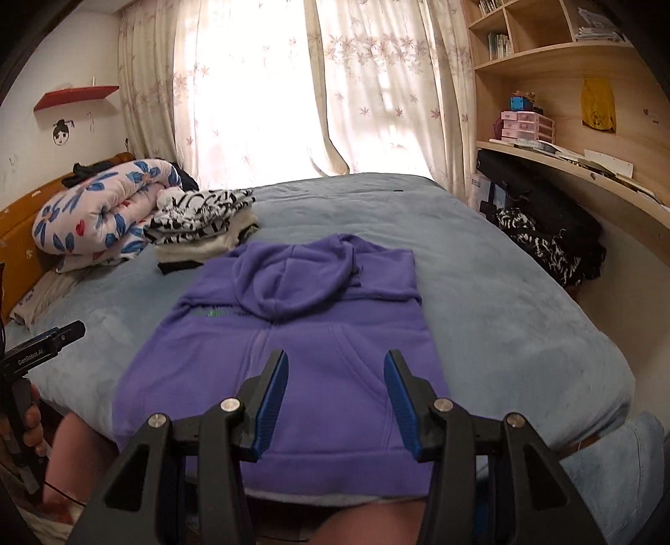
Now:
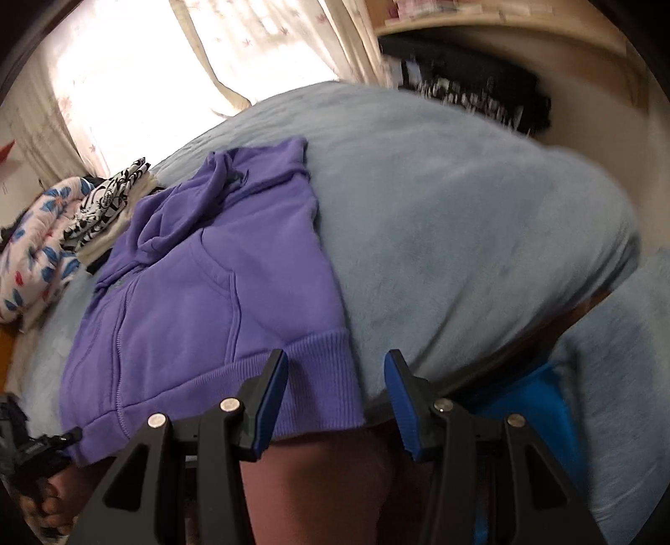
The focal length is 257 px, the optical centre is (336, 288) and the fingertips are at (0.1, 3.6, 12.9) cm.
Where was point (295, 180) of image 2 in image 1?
[413, 304]
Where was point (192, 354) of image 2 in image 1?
[350, 437]
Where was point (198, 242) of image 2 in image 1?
[344, 337]
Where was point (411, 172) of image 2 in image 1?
[499, 336]
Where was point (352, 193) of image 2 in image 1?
[457, 340]
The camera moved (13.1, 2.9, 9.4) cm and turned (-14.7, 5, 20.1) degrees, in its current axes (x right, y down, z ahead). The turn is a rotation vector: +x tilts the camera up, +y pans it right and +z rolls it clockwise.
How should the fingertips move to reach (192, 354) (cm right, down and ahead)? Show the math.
Match in image 1: (350, 437)
Lens distortion: too large to triangulate
Estimated depth ≈ 15.6 cm
Right of the camera ≈ -10.1 cm
Down from the camera ≈ 4.6 cm
Offset = (right, down, depth) - fingertips = (-10.1, 4.6, 15.6) - (0.1, 3.6, 12.9) = (-10.2, 1.0, 2.7) cm
Would the fingertips close on that exact spot? no
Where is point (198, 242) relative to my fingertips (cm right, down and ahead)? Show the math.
Match in image 1: (344, 337)
Lens distortion: too large to triangulate
Estimated depth ≈ 22.8 cm
Right of the camera ≈ -13.8 cm
Down from the camera ≈ -4.6 cm
Offset = (right, down, depth) - fingertips = (-13.8, -4.6, 22.8) - (0.1, 3.6, 12.9) = (-13.9, -8.2, 9.9) cm
Would the fingertips close on that exact spot? no
